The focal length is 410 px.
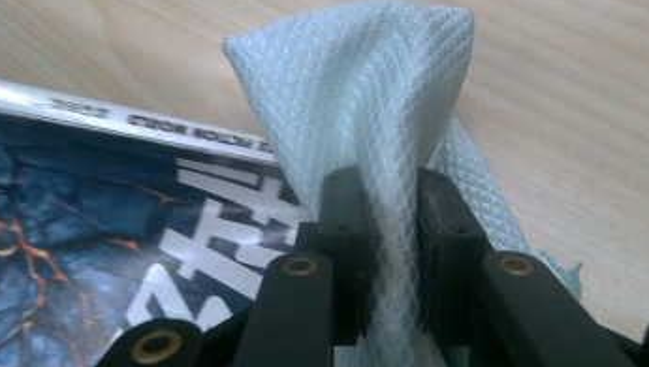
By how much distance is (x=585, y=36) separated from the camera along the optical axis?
128 millimetres

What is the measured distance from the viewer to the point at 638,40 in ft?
0.408

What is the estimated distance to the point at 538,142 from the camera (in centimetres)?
12.4

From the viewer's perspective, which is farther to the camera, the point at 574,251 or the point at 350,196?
the point at 574,251

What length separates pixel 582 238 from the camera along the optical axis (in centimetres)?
11.5

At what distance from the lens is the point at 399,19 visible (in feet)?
0.306

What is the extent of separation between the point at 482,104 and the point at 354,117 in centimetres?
5.7

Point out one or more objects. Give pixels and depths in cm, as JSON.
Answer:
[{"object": "diamond-weave texture", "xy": [371, 89], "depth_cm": 9.4}]

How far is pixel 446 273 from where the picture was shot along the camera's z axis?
0.238 ft

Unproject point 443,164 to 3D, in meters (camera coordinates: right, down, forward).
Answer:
(0.031, -0.005, 0.107)

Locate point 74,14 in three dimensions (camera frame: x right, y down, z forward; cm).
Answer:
(-10.9, -7.4, 18.2)

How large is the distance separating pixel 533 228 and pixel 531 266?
0.058 meters

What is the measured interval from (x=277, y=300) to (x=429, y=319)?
0.033 meters

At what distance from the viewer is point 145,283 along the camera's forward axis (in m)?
0.133

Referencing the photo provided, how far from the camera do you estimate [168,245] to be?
13.5 cm

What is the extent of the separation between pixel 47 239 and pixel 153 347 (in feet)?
0.354

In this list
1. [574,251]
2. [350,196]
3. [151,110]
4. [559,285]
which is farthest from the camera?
[151,110]

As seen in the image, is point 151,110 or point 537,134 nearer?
point 537,134
